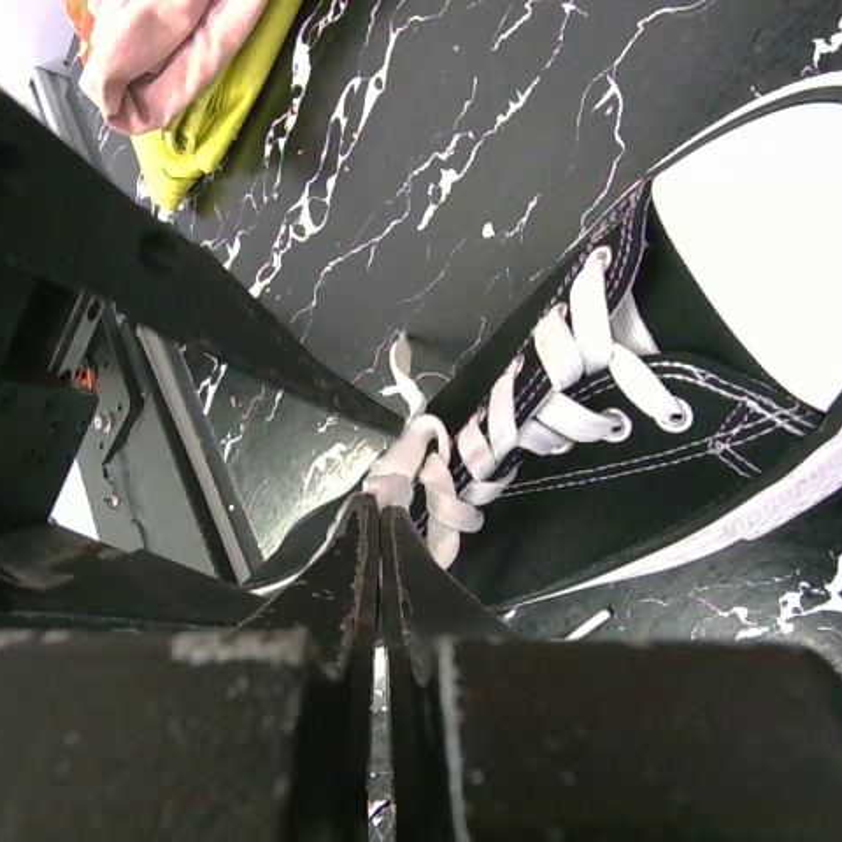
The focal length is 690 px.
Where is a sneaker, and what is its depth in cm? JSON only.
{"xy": [730, 346], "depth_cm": 15.1}
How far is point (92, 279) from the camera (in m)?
0.121
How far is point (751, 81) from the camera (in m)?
0.186
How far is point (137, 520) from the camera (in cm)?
44.7
